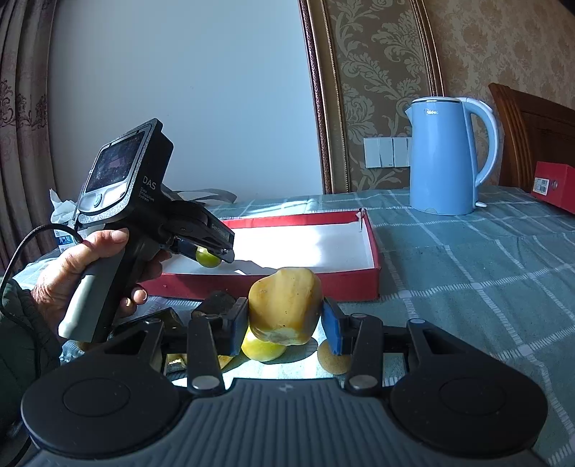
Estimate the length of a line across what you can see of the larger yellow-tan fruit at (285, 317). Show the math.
Actual span ≈ 4.1 cm
Edges: (285, 267), (285, 346)
Apparent span = 346 - 267 = 79 px
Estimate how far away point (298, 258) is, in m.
0.356
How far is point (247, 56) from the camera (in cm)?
72.1
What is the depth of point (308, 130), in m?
0.767
